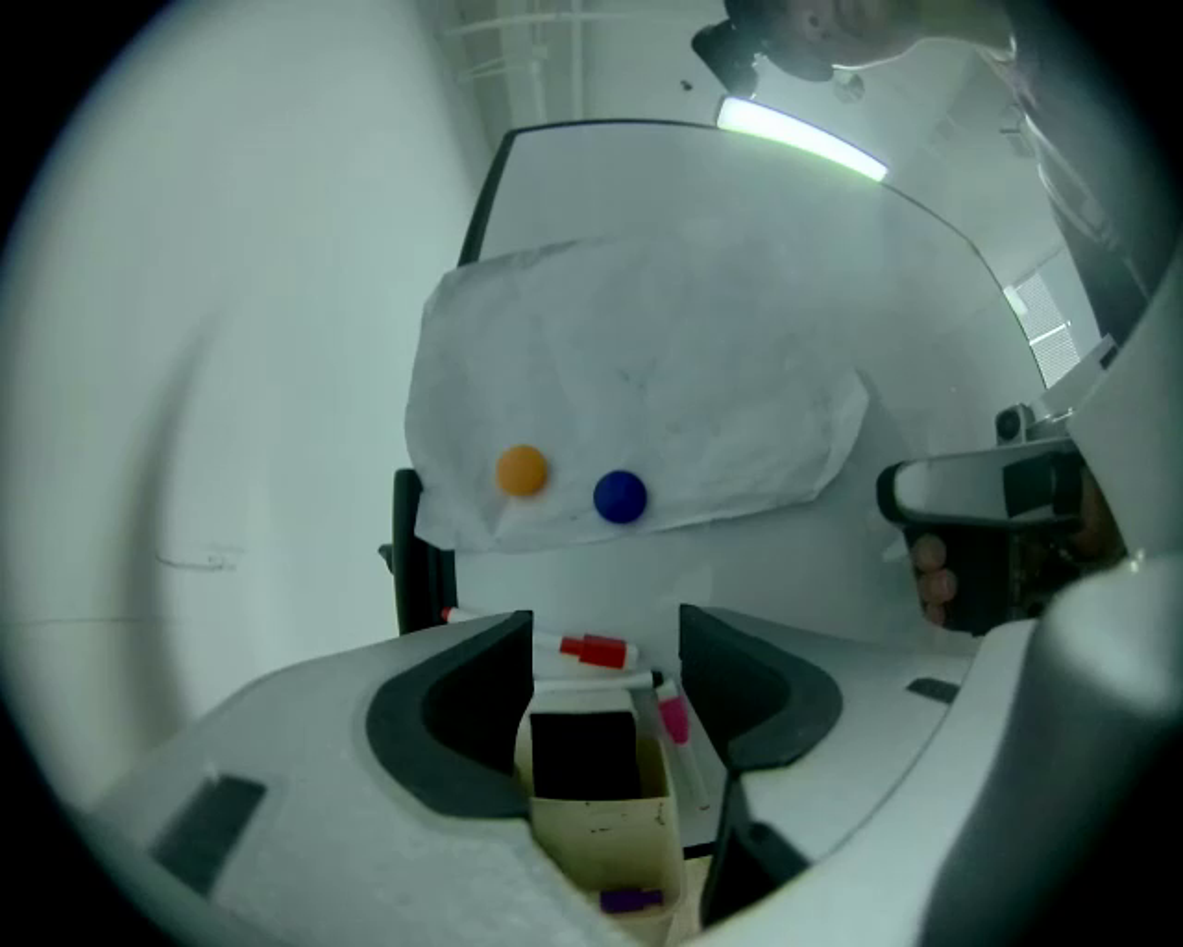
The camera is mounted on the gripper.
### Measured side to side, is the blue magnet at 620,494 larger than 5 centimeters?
Nope

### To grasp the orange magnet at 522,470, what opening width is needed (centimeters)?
I'd say 3.1 centimeters.

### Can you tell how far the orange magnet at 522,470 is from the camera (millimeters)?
Roughly 158 millimeters from the viewpoint.

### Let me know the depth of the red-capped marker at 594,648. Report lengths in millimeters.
That's 136 millimeters.

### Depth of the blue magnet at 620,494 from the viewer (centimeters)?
15.0 centimeters or so.

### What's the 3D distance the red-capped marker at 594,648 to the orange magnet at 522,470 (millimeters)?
They're about 106 millimeters apart.

